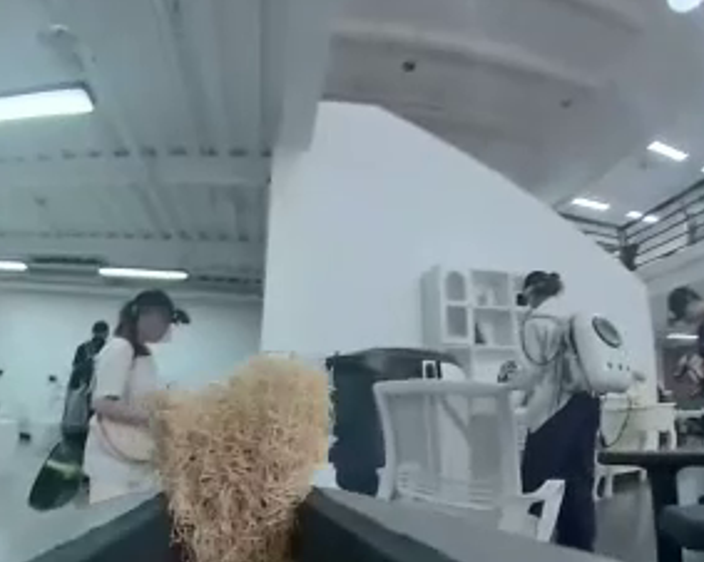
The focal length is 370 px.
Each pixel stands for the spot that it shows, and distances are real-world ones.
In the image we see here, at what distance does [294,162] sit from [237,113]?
0.506 metres

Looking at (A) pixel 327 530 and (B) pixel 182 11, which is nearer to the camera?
(A) pixel 327 530

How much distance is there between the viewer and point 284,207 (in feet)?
7.688

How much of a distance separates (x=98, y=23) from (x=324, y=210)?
192.7 centimetres

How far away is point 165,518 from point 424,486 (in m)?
1.236

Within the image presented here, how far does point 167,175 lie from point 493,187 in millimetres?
2996

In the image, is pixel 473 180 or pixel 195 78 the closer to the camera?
pixel 195 78

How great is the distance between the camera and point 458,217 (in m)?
3.420

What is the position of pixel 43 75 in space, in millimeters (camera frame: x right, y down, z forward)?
(-1774, -1318, 1622)

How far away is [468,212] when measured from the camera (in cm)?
348.2

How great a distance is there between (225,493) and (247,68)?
2.331 m

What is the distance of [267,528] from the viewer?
0.089 metres

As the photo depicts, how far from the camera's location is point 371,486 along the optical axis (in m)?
1.412

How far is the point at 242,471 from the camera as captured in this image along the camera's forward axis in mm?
83

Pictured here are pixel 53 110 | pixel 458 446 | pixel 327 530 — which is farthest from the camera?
pixel 53 110

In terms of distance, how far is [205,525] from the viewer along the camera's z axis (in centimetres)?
8.3

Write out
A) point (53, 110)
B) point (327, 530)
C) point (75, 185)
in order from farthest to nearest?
point (75, 185) > point (53, 110) > point (327, 530)

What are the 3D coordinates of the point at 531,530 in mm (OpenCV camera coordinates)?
(563, 707, 986)

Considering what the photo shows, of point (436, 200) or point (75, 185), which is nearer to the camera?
point (75, 185)

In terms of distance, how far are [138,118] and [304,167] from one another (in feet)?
3.939

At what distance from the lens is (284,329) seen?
2.128 meters

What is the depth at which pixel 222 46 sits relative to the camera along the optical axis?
5.826ft

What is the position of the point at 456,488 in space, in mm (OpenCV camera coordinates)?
(340, 613, 1073)
